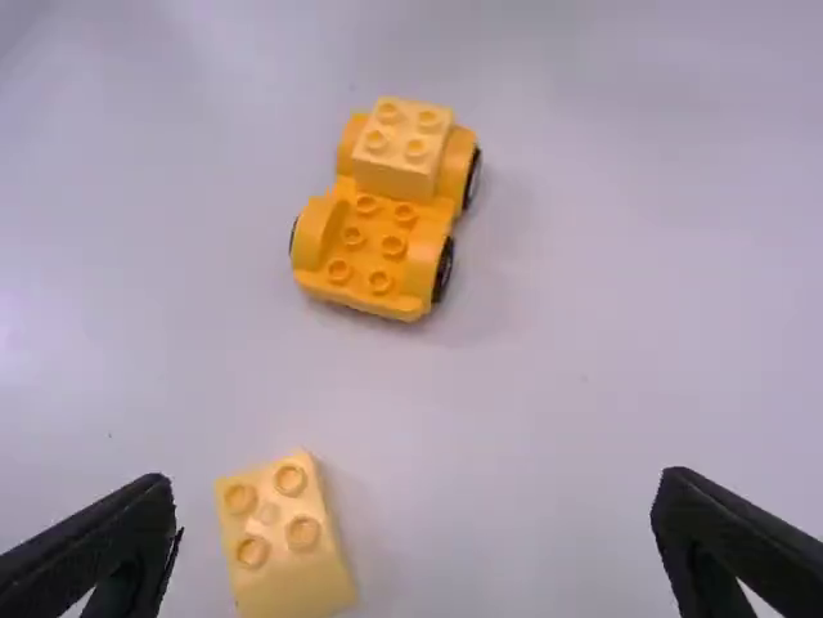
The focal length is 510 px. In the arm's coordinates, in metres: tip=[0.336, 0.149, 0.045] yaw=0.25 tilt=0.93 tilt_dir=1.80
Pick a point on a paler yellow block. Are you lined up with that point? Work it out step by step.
Paler yellow block: at (278, 534)
Where the gripper would land if lowered straight down: (413, 534)
Error right in the image ≈ -0.041 m
Error up in the image ≈ -0.001 m
Image right, in the arm's axes = (cos(yaw), sin(yaw)) = (cos(0.25), sin(0.25)) = (0.969, 0.247)
Image up, in the arm's axes = (-sin(yaw), cos(yaw)) = (-0.247, 0.969)
Move = error right × image right + error up × image up = -0.041 × (0.969, 0.247) + (-0.001) × (-0.247, 0.969) = (-0.039, -0.011) m
New position = tip + move = (0.336, 0.149) + (-0.039, -0.011) = (0.297, 0.138) m
Distance to move = √((-0.039)² + (-0.011)²) = 0.041 m
Lined up (within 0.02 m)? 0.041 ≥ 0.02, so no
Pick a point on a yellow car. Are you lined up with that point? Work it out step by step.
Yellow car: at (369, 245)
Where the gripper would land if lowered straight down: (413, 534)
Error right in the image ≈ -0.016 m
Error up in the image ≈ 0.102 m
Image right, in the arm's axes = (cos(yaw), sin(yaw)) = (cos(0.25), sin(0.25)) = (0.969, 0.247)
Image up, in the arm's axes = (-sin(yaw), cos(yaw)) = (-0.247, 0.969)
Move = error right × image right + error up × image up = -0.016 × (0.969, 0.247) + 0.102 × (-0.247, 0.969) = (-0.041, 0.095) m
New position = tip + move = (0.336, 0.149) + (-0.041, 0.095) = (0.295, 0.244) m
Distance to move = √((-0.041)² + 0.095²) = 0.103 m
Lined up (within 0.02 m)? 0.103 ≥ 0.02, so no
